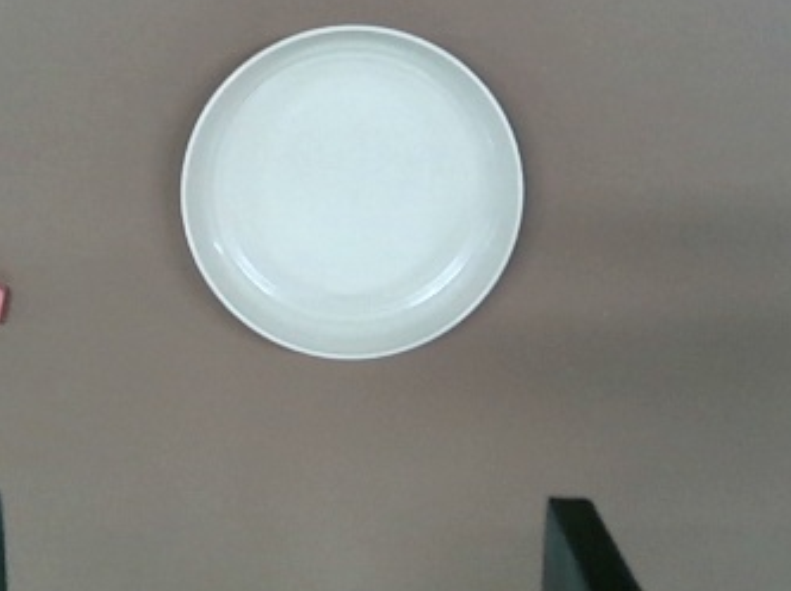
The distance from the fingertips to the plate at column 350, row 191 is 396 mm.
